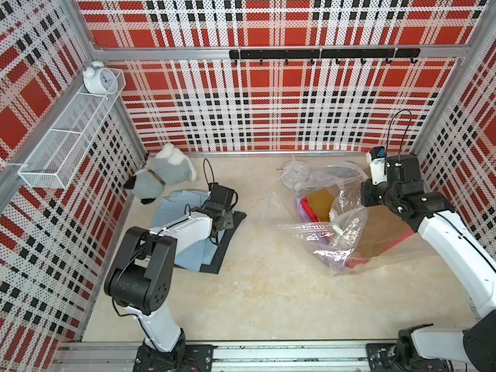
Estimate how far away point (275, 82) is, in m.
1.03
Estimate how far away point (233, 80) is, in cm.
102.5
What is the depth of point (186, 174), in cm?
107.9
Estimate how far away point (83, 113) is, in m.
0.82
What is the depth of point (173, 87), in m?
1.04
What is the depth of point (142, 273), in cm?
49.8
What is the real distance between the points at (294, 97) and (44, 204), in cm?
84.6
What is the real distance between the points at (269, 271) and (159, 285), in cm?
48.4
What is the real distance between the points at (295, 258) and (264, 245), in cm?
11.0
